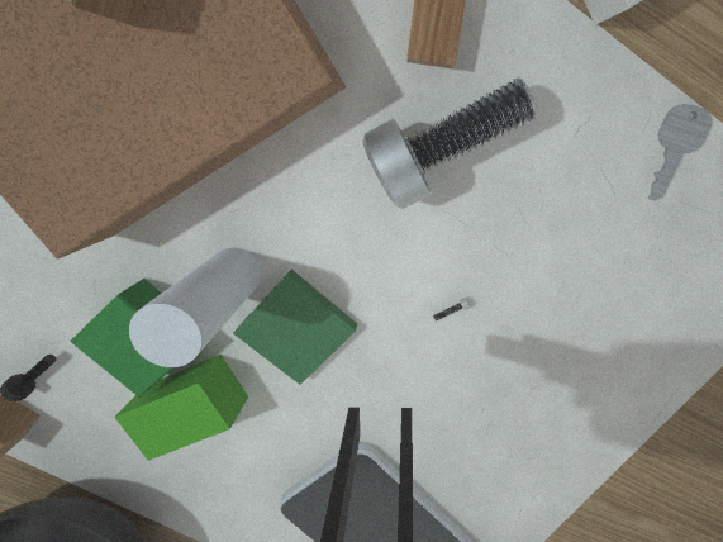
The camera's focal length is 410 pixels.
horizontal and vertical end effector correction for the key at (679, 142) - 5.5 in to the right, 3.7 in up
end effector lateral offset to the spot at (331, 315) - 1.3 in to the left
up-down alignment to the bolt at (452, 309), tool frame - 0.2 in up
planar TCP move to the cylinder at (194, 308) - 2.9 in to the left, 1.3 in up
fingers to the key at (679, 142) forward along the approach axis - 3.2 in
